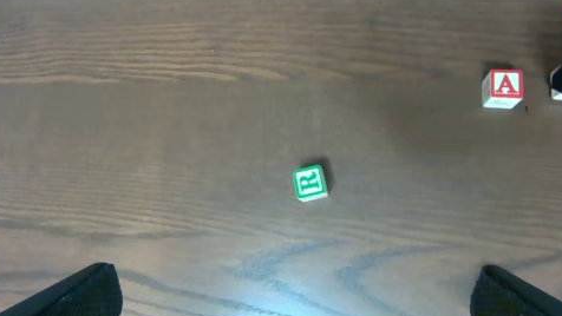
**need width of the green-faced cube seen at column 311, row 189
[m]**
roughly 0.030 m

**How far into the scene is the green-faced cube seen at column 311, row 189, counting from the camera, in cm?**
roughly 38.6 cm

